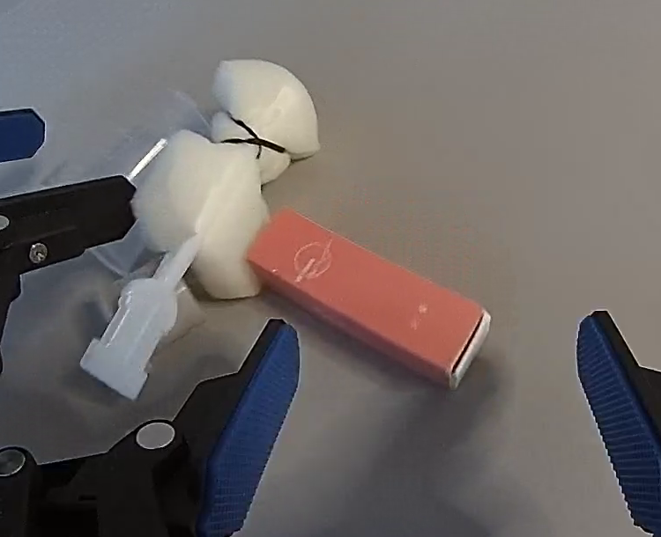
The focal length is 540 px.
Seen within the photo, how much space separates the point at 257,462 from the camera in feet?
0.315

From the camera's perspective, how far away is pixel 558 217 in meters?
0.155

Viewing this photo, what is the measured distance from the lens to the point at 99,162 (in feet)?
0.685

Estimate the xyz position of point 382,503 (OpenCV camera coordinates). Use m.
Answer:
(0.011, 0.063, 0.133)

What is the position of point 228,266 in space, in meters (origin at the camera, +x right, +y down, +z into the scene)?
(-0.029, 0.000, 0.152)

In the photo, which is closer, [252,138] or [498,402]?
[498,402]

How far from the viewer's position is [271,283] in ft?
0.515

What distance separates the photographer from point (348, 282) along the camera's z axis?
142 millimetres

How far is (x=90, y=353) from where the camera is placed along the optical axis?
13.1cm

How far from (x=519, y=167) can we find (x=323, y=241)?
0.070 meters

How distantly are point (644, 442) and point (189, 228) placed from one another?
11.8 cm

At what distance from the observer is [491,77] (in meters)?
0.183

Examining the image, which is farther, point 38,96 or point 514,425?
point 38,96

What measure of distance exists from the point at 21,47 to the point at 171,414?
24.7cm

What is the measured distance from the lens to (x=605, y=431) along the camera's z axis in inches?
3.62

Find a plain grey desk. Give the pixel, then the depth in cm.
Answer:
[525,93], 17.7 cm

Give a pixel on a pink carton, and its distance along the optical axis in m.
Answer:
(371, 296), 0.139 m

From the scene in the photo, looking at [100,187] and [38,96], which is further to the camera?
[38,96]

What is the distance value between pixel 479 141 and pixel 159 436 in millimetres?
138
